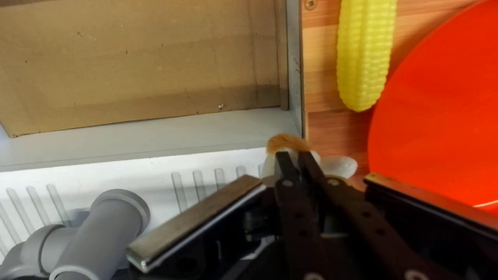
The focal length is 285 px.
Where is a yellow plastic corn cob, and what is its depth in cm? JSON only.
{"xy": [363, 56], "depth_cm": 16.9}
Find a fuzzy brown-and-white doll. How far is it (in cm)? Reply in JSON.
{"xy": [287, 142], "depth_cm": 17.5}
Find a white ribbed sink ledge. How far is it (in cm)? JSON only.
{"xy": [157, 175], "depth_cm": 24.4}
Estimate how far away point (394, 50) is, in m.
0.195
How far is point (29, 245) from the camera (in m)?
0.204
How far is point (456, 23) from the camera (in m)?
0.181
